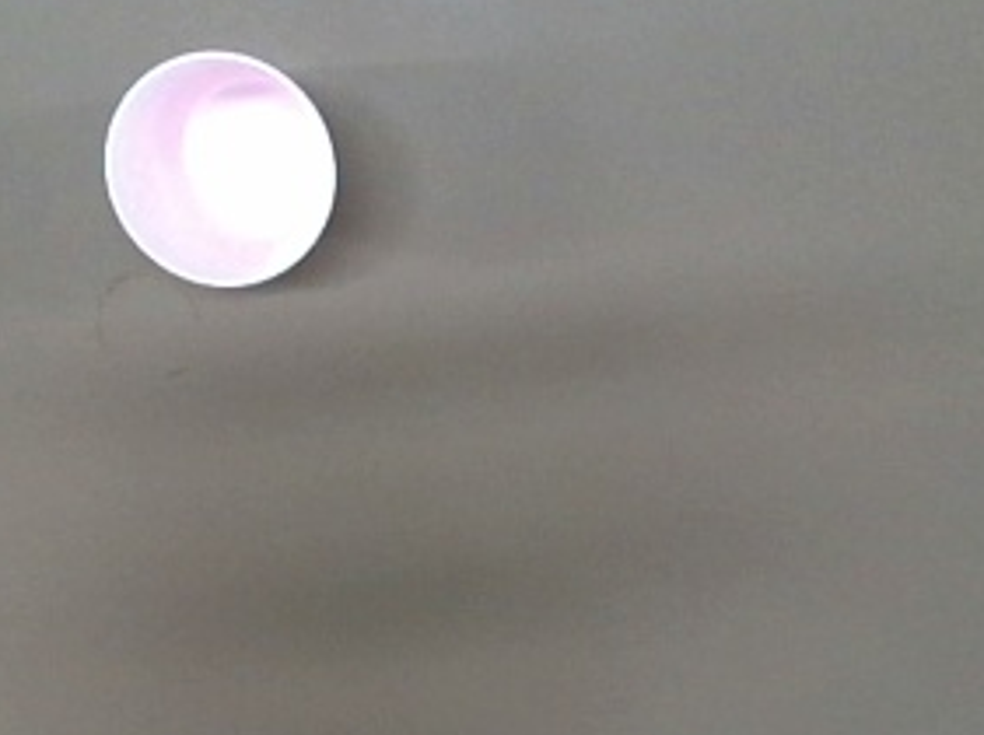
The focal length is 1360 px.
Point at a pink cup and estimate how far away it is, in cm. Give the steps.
Position in the image: (218, 145)
Edge pixels: (220, 54), (220, 285)
Apparent span = 285 - 54 = 231 px
True span ≈ 8.2 cm
Depth = focal length × true span / apparent span = 1360 × 8.2 / 231 = 48.3 cm
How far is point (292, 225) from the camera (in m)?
0.51
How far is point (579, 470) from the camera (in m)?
0.56
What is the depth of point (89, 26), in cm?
50.4
